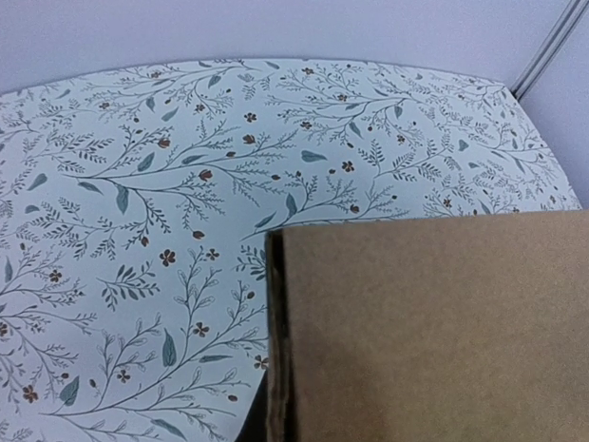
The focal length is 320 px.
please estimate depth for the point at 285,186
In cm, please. The point at 285,186 sits about 36.5 cm away.
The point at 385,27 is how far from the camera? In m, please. Maybe 0.465 m.
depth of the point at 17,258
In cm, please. Maybe 26.7 cm.
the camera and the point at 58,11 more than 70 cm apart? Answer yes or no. No
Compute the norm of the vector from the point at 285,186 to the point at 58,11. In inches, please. About 16.6 in.
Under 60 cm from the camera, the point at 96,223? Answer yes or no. Yes
